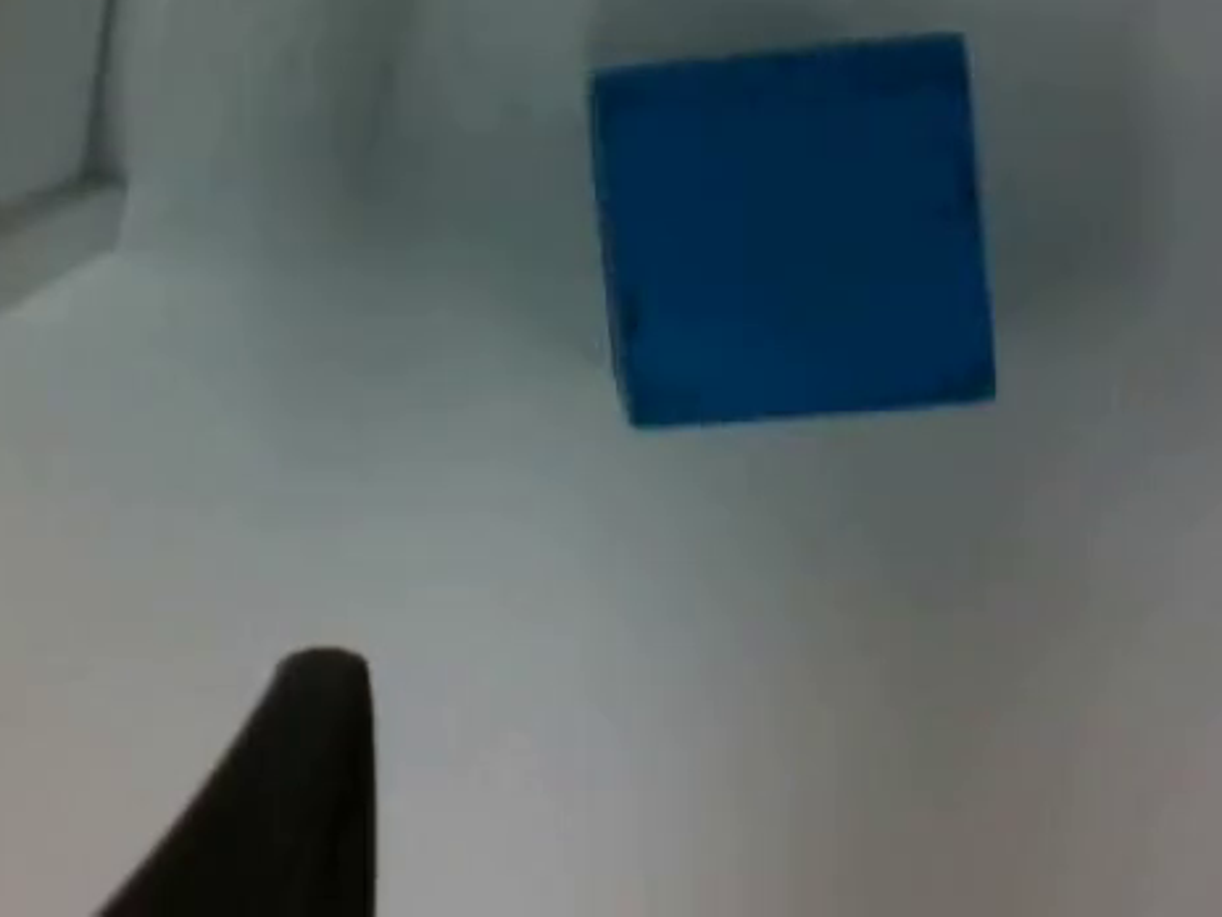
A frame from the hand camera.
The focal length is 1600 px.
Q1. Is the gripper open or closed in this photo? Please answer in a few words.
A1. Unclear; only one finger is visible

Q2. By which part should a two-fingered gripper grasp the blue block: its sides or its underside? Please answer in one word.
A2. Sides

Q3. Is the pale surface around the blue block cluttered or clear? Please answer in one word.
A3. Clear

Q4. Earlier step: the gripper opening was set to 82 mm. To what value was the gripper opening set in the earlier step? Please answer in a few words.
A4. 82 mm

